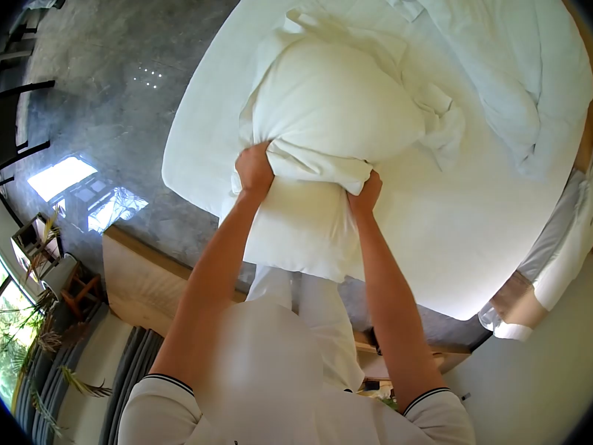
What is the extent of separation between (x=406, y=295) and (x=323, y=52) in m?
0.463

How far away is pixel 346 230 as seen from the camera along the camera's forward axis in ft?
1.802

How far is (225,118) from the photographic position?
515 mm

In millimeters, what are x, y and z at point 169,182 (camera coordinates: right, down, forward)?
(-392, -121, 616)

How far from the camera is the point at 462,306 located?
103.0cm

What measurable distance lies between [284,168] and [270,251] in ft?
0.737

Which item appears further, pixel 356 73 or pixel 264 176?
pixel 264 176

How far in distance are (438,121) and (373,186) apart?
0.266 metres

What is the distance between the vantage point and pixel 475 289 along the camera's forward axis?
97.0cm

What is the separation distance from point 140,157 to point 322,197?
1.207 m

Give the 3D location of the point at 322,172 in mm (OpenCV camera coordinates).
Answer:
(51, -98, 438)

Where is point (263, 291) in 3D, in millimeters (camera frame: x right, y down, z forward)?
(-104, 219, 690)

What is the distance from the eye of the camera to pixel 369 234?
1.518 ft

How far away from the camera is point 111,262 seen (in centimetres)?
137.0

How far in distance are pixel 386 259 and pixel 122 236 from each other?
169.7cm

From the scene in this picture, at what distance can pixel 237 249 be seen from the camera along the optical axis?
0.413m

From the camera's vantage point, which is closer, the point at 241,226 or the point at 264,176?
the point at 241,226

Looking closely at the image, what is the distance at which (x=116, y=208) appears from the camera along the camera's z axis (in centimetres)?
238.8

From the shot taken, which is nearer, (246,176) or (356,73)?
(356,73)

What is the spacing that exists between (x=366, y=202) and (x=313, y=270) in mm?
244

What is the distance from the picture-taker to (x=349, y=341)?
591mm
